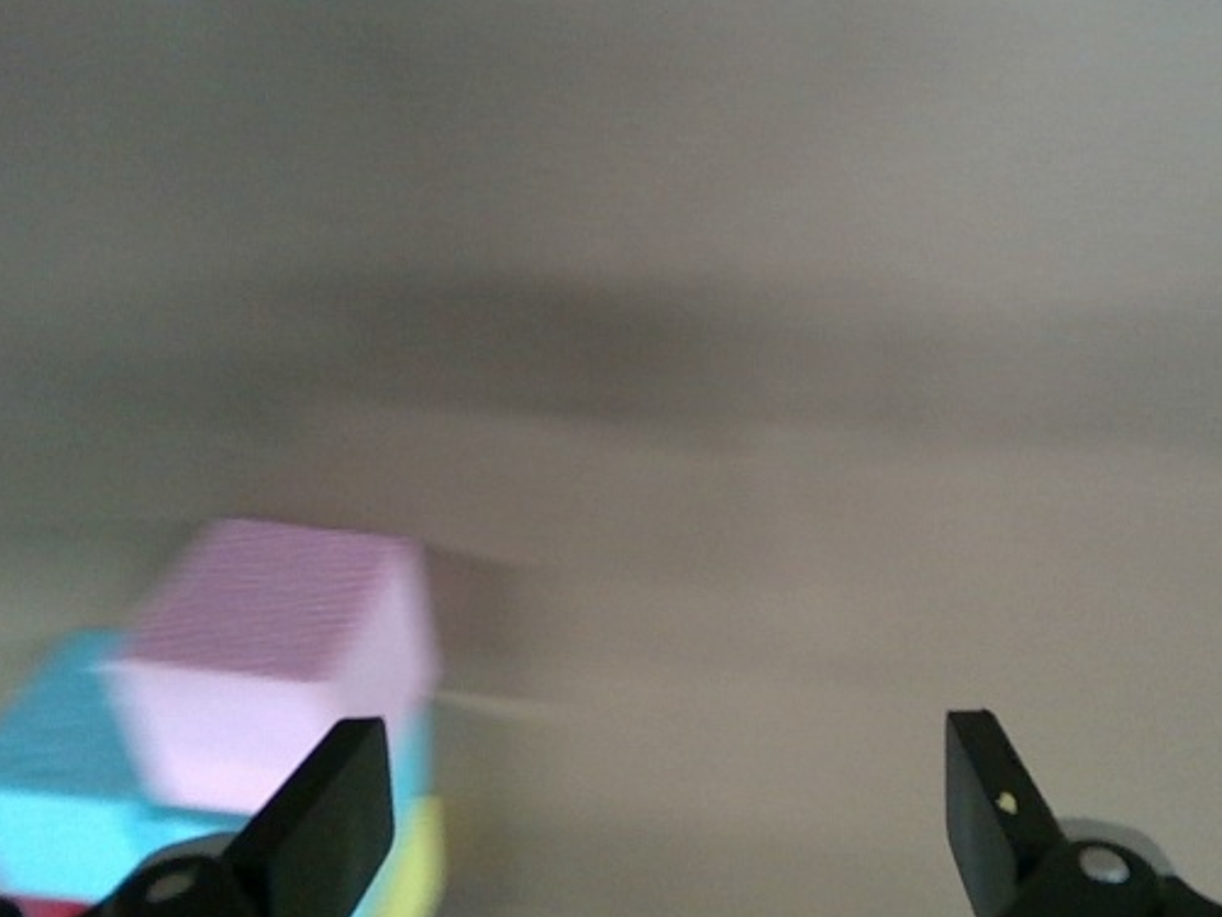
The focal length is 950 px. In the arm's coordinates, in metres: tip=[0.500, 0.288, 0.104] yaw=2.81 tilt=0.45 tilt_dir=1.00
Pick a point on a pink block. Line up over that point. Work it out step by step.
Pink block: at (279, 632)
Going straight down, the gripper lands at: (731, 398)
Error right in the picture ≈ -0.124 m
Error up in the picture ≈ -0.058 m
Picture right, in the arm's axes = (cos(yaw), sin(yaw)) = (cos(2.81), sin(2.81)) = (-0.946, 0.326)
Picture up, in the arm's axes = (-sin(yaw), cos(yaw)) = (-0.326, -0.946)
Move = error right × picture right + error up × picture up = -0.124 × (-0.946, 0.326) + (-0.058) × (-0.326, -0.946) = (0.136, 0.014) m
Target = tip + move = (0.500, 0.288) + (0.136, 0.014) = (0.636, 0.302) m
Distance to move = √(0.136² + 0.014²) = 0.137 m
Lined up to begin with (within 0.02 m)? 0.137 ≥ 0.02, so no
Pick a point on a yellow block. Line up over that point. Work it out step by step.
Yellow block: at (410, 901)
Going straight down, the gripper lands at: (731, 398)
Error right in the picture ≈ -0.129 m
Error up in the picture ≈ -0.231 m
Picture right, in the arm's axes = (cos(yaw), sin(yaw)) = (cos(2.81), sin(2.81)) = (-0.946, 0.326)
Picture up, in the arm's axes = (-sin(yaw), cos(yaw)) = (-0.326, -0.946)
Move = error right × picture right + error up × picture up = -0.129 × (-0.946, 0.326) + (-0.231) × (-0.326, -0.946) = (0.197, 0.176) m
Target = tip + move = (0.500, 0.288) + (0.197, 0.176) = (0.697, 0.464) m
Distance to move = √(0.197² + 0.176²) = 0.264 m
Lined up to begin with (within 0.02 m)? 0.264 ≥ 0.02, so no
